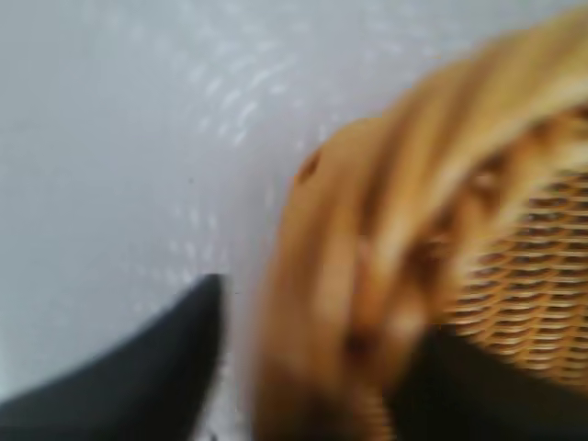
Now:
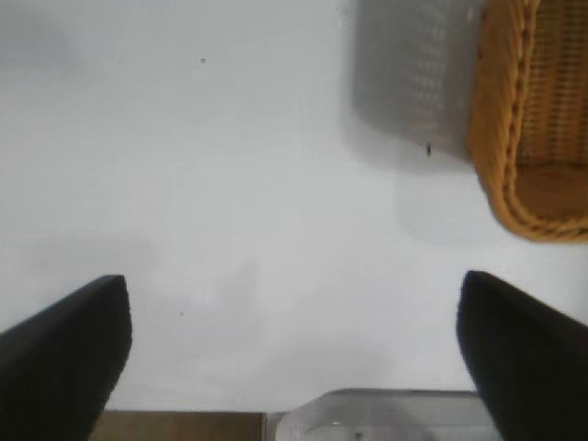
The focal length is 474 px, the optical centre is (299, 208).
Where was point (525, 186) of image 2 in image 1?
out of view
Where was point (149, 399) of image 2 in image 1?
out of view
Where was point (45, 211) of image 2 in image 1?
out of view
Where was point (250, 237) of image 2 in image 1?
out of view
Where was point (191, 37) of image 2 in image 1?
out of view
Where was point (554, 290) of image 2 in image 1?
out of view
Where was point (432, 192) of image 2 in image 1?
out of view
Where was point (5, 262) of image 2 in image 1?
out of view
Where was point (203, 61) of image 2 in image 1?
out of view
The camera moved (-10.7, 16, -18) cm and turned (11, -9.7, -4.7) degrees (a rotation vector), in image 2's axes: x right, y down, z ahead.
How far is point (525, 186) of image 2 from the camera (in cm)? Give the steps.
Same point in image 1: out of view, so can't triangulate
Depth by eye ≈ 32.1 cm
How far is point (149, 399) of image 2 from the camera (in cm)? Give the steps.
Same point in image 1: out of view, so can't triangulate
Depth by eye ≈ 36.6 cm
